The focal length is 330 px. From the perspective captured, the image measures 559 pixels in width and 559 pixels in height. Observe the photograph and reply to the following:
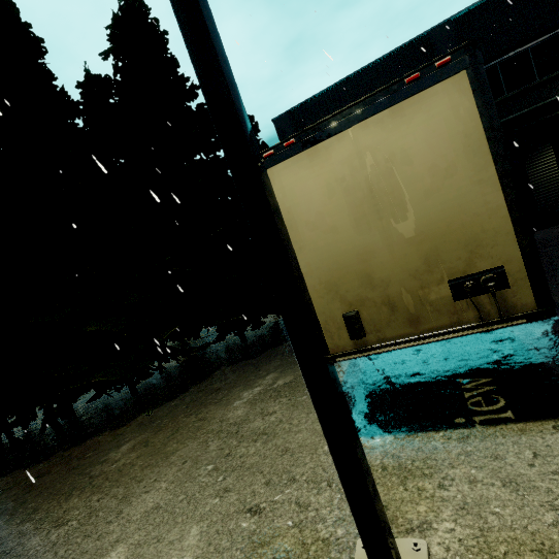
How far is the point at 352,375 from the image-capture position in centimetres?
609

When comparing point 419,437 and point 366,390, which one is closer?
point 419,437

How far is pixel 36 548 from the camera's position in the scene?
3.96 metres

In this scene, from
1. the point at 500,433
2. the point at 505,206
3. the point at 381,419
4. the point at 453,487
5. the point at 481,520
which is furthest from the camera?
the point at 381,419

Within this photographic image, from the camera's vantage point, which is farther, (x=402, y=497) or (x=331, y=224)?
(x=331, y=224)

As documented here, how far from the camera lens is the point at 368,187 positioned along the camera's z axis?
3.46 metres

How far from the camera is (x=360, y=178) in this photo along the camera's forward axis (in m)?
3.47

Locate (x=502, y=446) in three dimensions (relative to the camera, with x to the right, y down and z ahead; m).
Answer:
(2.15, 1.61, 3.18)

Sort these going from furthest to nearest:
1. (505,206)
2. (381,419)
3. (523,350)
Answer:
1. (523,350)
2. (381,419)
3. (505,206)

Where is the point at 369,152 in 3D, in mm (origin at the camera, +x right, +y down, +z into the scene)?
(898, -1268, 3409)

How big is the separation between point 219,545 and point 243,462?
1.31 meters

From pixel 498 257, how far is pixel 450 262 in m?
0.40

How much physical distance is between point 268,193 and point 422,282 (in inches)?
82.1

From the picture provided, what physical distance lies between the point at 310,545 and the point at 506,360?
378 centimetres

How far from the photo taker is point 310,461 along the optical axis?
3.91 metres

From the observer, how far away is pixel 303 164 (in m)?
3.65

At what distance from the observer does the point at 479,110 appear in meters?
3.06

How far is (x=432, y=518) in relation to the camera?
264 cm

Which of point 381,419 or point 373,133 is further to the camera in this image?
point 381,419

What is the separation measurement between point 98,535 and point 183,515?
1.15m

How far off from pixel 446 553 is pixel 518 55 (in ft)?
63.7

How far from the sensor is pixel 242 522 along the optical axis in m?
3.26

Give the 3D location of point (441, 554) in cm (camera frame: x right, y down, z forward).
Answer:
(117, 198, 233)
